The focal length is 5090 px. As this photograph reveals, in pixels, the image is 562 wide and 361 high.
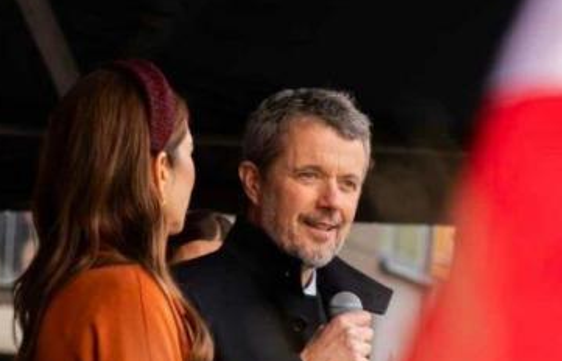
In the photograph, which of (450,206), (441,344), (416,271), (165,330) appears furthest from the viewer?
(416,271)

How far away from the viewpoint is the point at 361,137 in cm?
799

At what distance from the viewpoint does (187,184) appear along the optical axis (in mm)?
6637

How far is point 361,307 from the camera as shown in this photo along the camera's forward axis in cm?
777

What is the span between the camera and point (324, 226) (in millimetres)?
7868

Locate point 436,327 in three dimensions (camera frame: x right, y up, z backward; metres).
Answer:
(0.12, -0.11, -3.92)

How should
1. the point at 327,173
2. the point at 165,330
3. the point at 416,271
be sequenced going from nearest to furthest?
1. the point at 165,330
2. the point at 327,173
3. the point at 416,271

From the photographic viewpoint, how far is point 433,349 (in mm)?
3923

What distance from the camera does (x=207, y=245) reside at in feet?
30.6

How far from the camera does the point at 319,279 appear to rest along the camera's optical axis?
799 cm

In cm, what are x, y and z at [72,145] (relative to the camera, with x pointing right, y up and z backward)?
(-27, 4, -647)

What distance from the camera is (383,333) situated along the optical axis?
978 cm

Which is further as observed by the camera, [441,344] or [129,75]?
[129,75]

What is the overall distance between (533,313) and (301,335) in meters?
3.76

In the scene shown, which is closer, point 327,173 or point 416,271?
point 327,173

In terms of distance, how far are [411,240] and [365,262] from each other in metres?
1.28

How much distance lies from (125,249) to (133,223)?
0.13 feet

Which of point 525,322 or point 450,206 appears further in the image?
point 450,206

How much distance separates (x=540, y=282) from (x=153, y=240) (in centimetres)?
245

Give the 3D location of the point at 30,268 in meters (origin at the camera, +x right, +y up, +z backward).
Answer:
(-0.32, -0.11, -6.56)

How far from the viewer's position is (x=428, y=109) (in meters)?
11.2

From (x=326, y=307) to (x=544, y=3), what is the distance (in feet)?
12.7

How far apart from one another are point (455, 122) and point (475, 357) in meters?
7.38
